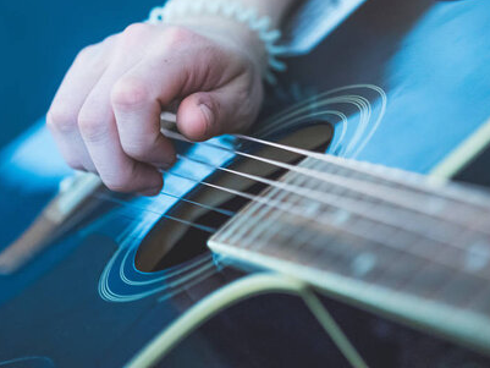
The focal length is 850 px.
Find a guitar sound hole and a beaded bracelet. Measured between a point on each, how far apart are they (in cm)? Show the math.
Guitar sound hole: at (204, 219), depth ≈ 33.6 cm
Beaded bracelet: at (231, 14), depth ≈ 43.8 cm
Offset in the image plane ≈ 9.4 cm
Depth offset = 43.8 − 33.6 = 10.2 cm
Straight-line distance = √(offset in the image plane² + depth offset²) = √(9.4² + 10.2²) = 13.9 cm
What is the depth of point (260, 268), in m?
0.284
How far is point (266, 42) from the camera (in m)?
0.442
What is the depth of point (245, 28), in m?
0.434
